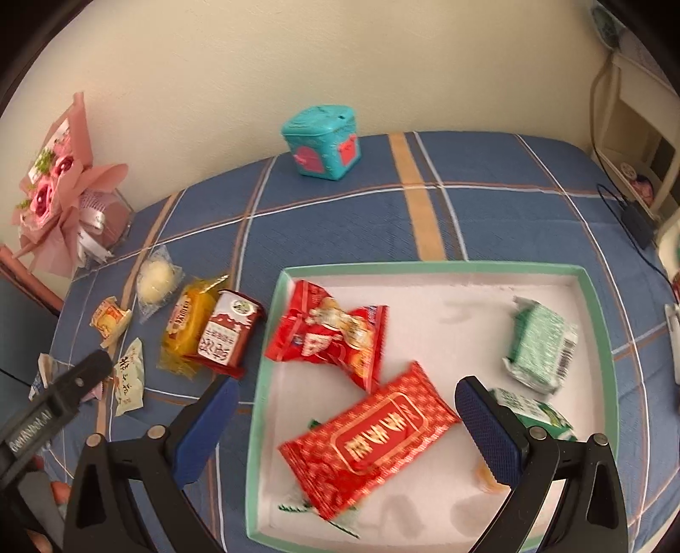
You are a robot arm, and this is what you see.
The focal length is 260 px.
1. Is it pixel 426,119 or pixel 290,259 that's farther from the camera?
That's pixel 426,119.
2. what depth is pixel 301,439 at
Close to 15.3 centimetres.
3. Please tell me the depth of pixel 466,498 as seen from the camera.
It's roughly 13.6 centimetres from the lens.
4. Where along the depth axis is pixel 200,233, counting from the camera?
It's 32.3 centimetres away.
